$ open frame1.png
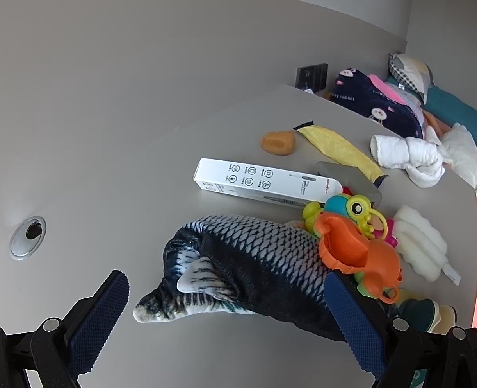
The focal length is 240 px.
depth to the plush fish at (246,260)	14.3 cm.
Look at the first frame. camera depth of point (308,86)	60.1 cm.
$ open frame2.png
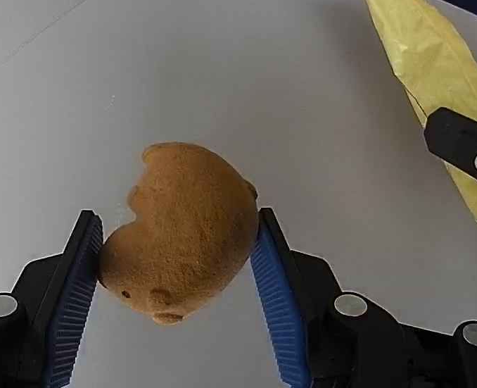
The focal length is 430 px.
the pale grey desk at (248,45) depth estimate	26.8 cm.
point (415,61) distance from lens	16.9 cm.
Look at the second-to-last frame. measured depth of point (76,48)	18.9 cm.
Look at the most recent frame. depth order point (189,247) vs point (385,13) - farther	Point (385,13).
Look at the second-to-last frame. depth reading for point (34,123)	19.3 cm.
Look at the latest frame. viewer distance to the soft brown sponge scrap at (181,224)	10.2 cm.
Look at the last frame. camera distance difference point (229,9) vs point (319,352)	21.6 cm.
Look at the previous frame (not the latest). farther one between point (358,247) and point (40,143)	Point (40,143).
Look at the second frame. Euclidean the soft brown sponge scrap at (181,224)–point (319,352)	4.5 cm.
